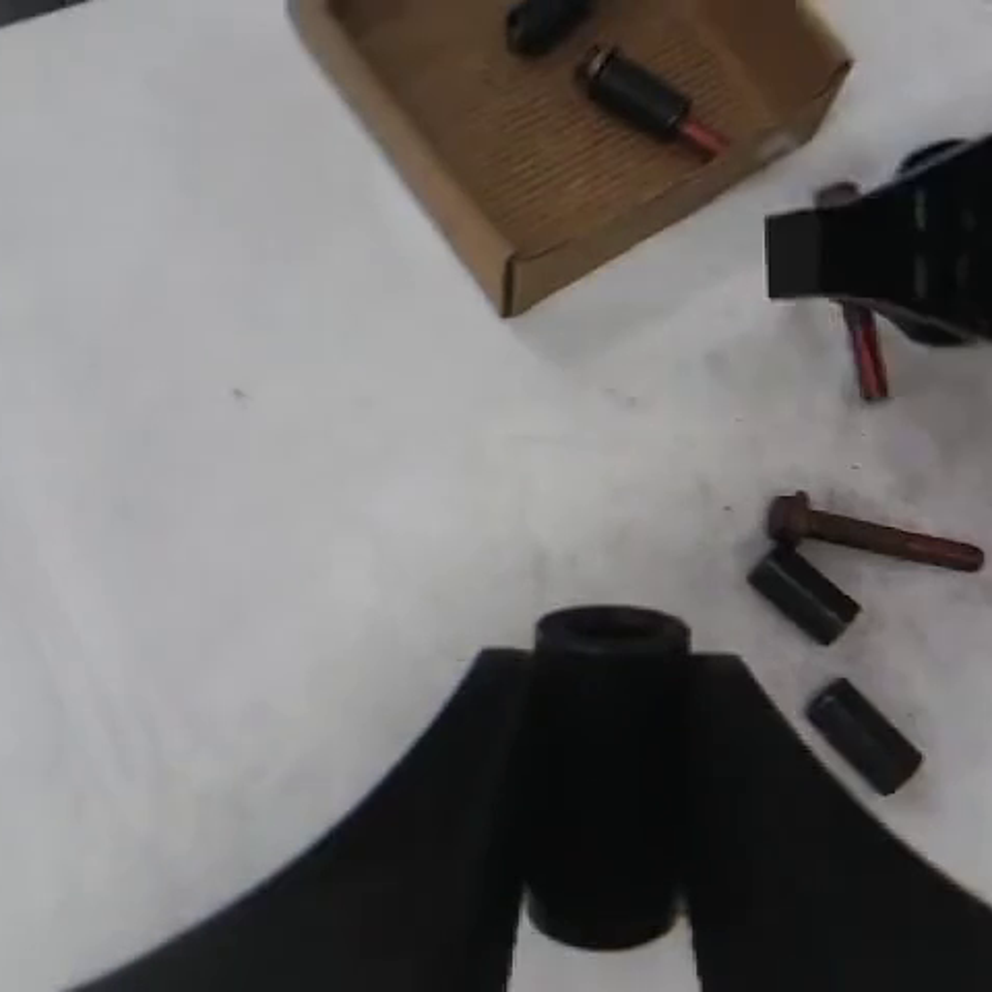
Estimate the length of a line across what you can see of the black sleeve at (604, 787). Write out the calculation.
Actual span ≈ 3.7 cm
Opposite edges: (599, 951), (610, 606)
Apparent span = √((610 − 599)² + (951 − 606)²) = 345 px
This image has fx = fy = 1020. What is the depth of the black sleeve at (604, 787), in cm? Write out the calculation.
Depth = focal length × actual span / apparent span = 1020 × 3.7 / 345 = 10.9 cm
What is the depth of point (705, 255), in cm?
37.9
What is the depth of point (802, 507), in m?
0.33
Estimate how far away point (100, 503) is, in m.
0.32
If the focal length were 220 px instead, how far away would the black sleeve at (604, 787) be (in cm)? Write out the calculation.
Depth = focal length × actual span / apparent span = 220 × 3.7 / 345 = 2.4 cm
